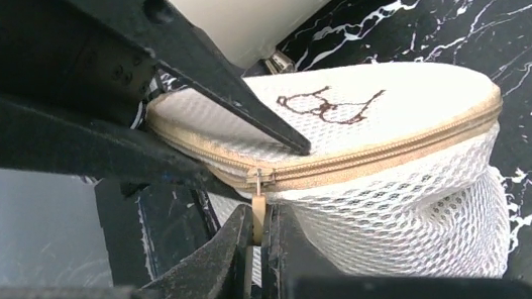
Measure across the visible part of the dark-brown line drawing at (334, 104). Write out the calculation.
True span ≈ 3.9 cm
Opposite edges: (276, 101), (367, 107)
Span in pixels = sqrt((367 - 276)^2 + (107 - 101)^2) = 91 px
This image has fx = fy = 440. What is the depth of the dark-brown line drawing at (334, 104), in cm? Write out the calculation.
Depth = focal length * true span / span in pixels = 440 * 3.9 / 91 = 18.9 cm
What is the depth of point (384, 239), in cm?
15.8
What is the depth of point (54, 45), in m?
0.135
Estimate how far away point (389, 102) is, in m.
0.173
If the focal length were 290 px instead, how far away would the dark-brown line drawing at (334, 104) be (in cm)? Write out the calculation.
Depth = focal length * true span / span in pixels = 290 * 3.9 / 91 = 12.4 cm
